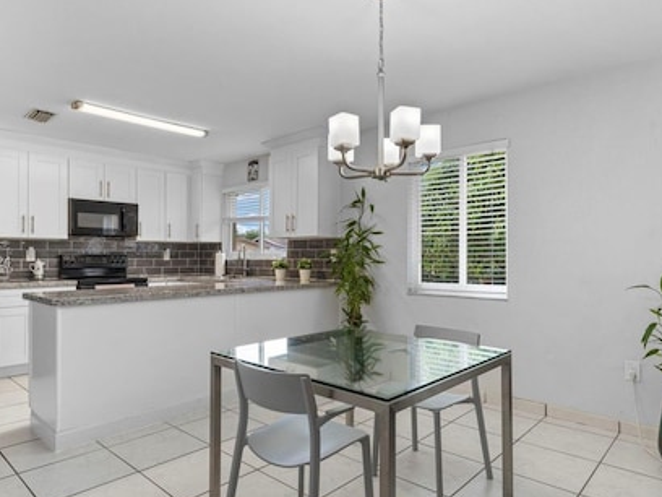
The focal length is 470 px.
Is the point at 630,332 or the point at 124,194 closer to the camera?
the point at 630,332

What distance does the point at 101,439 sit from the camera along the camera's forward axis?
2.85 meters

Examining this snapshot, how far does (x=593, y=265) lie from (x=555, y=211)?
1.44ft

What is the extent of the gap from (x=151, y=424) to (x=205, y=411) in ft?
1.31

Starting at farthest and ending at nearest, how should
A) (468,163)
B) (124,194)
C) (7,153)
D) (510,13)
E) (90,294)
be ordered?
(124,194) > (7,153) > (468,163) > (90,294) > (510,13)

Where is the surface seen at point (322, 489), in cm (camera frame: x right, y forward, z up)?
(-5, 227, -119)

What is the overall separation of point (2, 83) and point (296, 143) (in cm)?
240

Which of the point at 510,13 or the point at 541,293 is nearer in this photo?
the point at 510,13

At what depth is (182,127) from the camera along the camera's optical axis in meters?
4.32

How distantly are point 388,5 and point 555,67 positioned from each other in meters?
1.36

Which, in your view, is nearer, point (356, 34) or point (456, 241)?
point (356, 34)

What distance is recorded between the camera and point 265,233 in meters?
5.73

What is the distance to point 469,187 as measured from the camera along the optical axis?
3.77 metres

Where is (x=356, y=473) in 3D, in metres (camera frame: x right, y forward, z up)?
(0.13, 2.44, -1.20)

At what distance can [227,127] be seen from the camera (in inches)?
173

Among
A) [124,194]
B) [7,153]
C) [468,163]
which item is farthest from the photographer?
[124,194]

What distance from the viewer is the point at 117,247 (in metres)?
5.63

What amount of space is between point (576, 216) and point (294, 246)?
277 centimetres

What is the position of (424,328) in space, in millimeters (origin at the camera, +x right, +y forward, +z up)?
(560, 2801, -486)

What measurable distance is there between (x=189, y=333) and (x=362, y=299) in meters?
1.55

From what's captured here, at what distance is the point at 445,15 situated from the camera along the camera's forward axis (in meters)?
2.39

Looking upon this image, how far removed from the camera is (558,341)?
3252 millimetres

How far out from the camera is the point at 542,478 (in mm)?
2401
